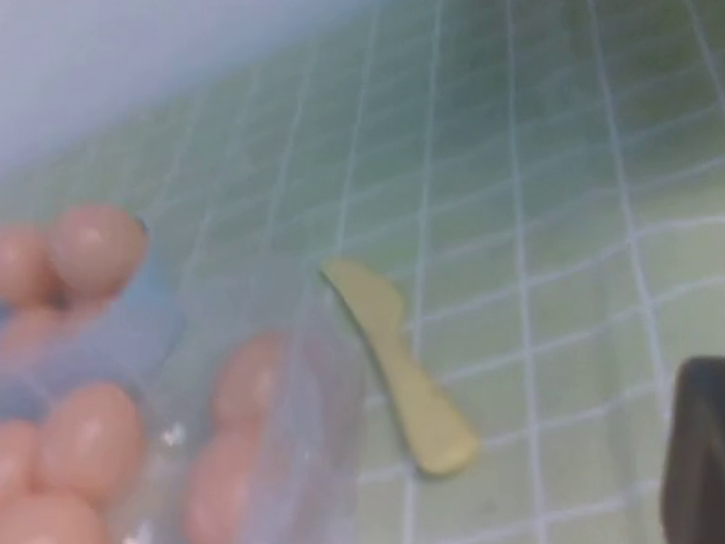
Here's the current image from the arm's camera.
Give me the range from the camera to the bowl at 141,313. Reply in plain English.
Close to 47.6 cm.
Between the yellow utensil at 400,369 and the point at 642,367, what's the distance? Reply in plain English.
Best guess: 9.6 cm.
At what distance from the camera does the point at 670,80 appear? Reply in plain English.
I'd estimate 50.8 cm.
